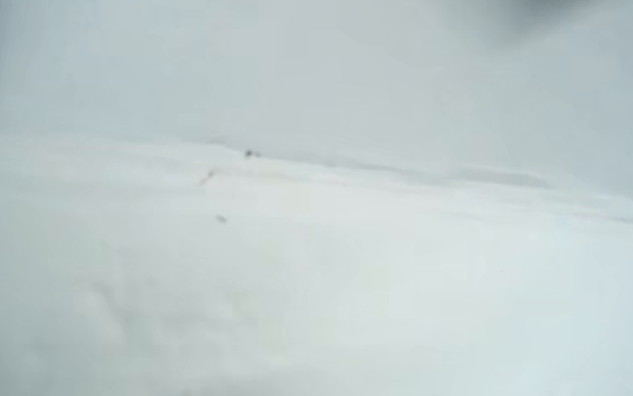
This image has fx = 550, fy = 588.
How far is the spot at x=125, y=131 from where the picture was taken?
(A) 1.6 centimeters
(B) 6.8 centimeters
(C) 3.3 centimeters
B
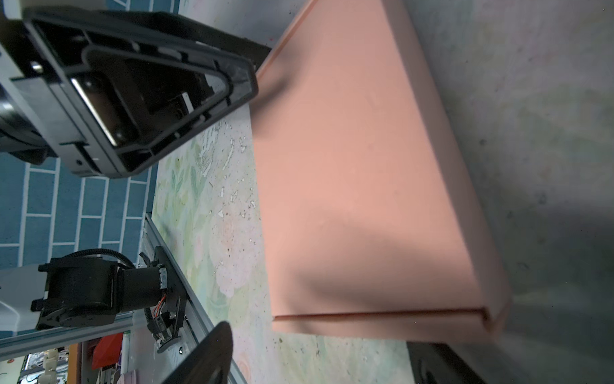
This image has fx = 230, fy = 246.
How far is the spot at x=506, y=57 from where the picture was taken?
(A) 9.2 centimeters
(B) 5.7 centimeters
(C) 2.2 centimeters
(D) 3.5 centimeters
A
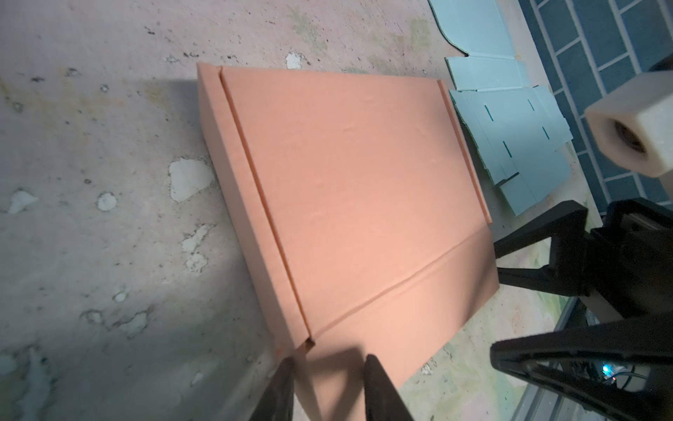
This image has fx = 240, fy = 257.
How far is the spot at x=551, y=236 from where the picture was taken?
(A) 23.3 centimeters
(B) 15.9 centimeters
B
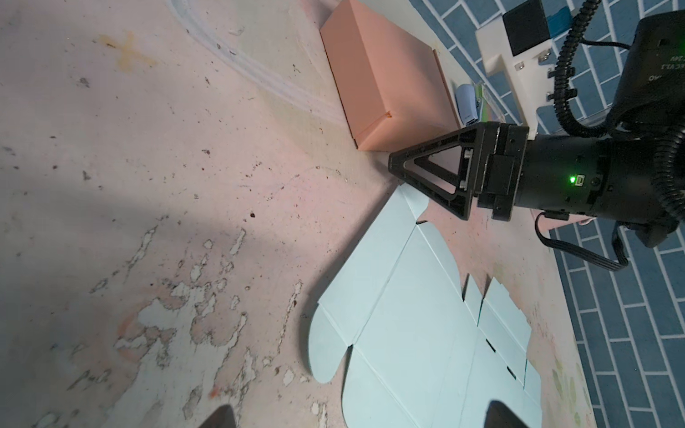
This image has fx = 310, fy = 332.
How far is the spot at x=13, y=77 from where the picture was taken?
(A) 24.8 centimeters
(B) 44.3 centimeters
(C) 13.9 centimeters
C
